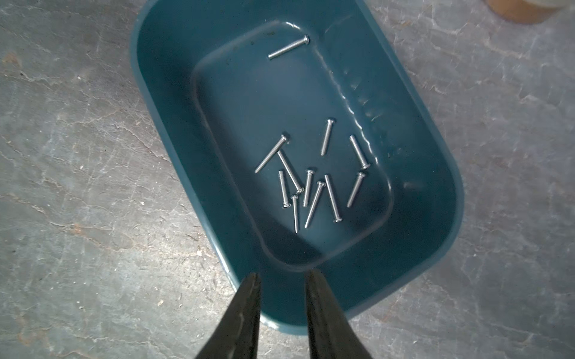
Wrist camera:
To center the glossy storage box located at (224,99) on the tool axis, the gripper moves 6.1 cm to the left and 6.0 cm up.
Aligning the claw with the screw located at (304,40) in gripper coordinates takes 1.9 cm to the right and 11.0 cm up.
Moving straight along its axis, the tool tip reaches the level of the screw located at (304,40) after 17.7 cm.
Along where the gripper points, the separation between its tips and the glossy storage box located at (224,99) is 15.1 cm.
